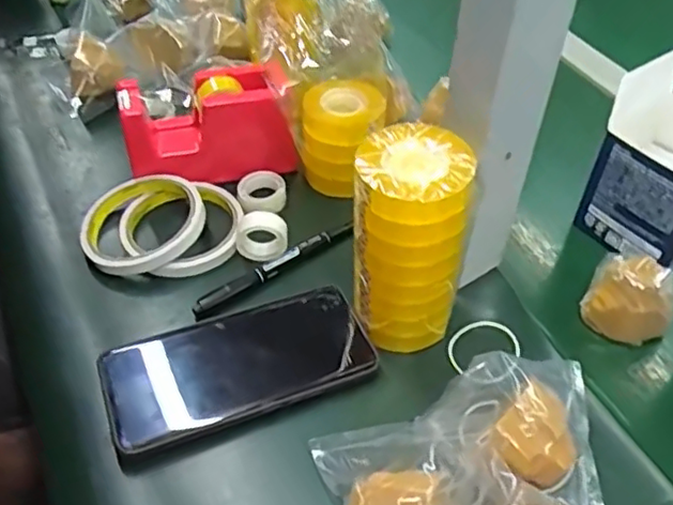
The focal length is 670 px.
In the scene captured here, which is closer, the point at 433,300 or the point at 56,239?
the point at 433,300

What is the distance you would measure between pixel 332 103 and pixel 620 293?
0.242 m

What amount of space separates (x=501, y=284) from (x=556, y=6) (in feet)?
0.676

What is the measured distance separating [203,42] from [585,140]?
340mm

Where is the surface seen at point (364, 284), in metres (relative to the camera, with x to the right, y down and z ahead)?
(0.017, 0.019, 0.411)

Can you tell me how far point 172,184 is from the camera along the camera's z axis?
1.653ft

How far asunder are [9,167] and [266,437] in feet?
1.027

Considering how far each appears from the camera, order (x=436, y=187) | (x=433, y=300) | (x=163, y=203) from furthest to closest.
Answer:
(x=163, y=203) → (x=433, y=300) → (x=436, y=187)

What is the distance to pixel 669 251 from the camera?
46.2 centimetres

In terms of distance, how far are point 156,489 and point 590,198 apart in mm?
357

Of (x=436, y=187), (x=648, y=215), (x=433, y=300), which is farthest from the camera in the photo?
(x=648, y=215)

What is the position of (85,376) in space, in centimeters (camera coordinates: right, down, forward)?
(-15.4, 7.6, 41.0)

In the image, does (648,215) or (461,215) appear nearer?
(461,215)

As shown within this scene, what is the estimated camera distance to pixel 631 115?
472mm

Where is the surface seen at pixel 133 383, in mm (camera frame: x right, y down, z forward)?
(-119, 77, 392)

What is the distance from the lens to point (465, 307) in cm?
45.6

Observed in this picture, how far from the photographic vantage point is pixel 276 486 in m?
0.376

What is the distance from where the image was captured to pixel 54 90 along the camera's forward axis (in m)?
0.579

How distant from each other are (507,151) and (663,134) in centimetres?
19.6

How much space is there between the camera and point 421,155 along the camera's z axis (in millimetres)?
362

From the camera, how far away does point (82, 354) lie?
41.9 cm

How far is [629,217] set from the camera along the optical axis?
1.575 ft
